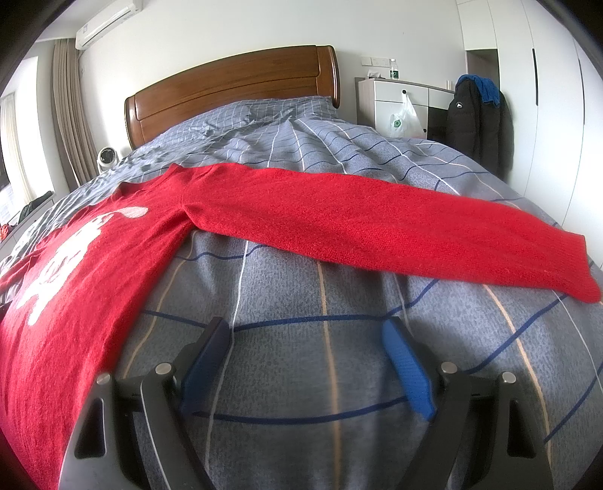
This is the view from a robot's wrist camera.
Point (133, 155) — depth?
A) 2061 millimetres
B) 1060 millimetres
Answer:
B) 1060 millimetres
Tell which is farther away: point (274, 364) or point (175, 92).
A) point (175, 92)
B) point (274, 364)
Answer:
A) point (175, 92)
point (140, 207) further than 100 millimetres from cam
A) Yes
B) No
Answer:
A) Yes
